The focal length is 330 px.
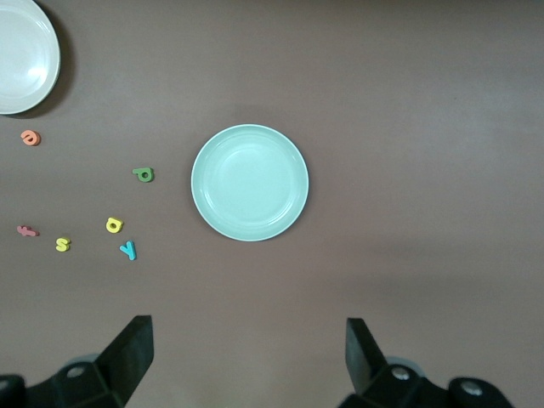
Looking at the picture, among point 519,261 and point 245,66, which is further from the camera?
point 519,261

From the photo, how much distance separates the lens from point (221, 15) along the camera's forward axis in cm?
54.3

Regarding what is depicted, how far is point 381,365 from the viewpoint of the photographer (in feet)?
0.37

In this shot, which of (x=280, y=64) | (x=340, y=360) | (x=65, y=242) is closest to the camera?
(x=280, y=64)

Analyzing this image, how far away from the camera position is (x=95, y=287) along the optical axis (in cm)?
61.5

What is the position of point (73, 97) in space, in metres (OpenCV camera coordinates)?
(-0.347, -0.187, 0.563)

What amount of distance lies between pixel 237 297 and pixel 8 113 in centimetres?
50.3

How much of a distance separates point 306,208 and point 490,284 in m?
0.37

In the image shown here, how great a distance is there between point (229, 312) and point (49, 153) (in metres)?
0.43

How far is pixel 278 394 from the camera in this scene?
64.5 cm

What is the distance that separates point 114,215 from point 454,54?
2.149ft

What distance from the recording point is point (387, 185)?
1.913 ft

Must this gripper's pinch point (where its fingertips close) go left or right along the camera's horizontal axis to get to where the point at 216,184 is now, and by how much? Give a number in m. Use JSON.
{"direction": "left", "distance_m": 0.091}

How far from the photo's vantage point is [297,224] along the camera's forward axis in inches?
23.37

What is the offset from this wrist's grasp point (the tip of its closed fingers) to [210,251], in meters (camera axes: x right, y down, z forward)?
(-0.106, 0.024, 0.438)

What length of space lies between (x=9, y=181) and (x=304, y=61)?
1.851 feet

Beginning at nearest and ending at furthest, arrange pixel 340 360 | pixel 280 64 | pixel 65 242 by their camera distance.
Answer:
pixel 280 64 < pixel 65 242 < pixel 340 360

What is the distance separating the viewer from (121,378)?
119 mm

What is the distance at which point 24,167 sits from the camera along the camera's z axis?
58.1 centimetres

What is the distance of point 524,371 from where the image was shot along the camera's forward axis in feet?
2.08

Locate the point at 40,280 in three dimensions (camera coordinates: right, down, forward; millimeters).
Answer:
(-441, 141, 614)

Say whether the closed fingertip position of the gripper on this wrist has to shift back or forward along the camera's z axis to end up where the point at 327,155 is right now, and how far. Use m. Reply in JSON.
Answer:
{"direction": "forward", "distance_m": 0.412}

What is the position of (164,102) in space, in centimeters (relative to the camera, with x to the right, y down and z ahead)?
(-18.9, -17.7, 56.3)

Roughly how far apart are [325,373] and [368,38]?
0.62 metres

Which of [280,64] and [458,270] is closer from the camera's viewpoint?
[280,64]

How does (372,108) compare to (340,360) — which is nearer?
(372,108)

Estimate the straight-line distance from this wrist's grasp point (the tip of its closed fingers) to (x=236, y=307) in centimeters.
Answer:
47.7
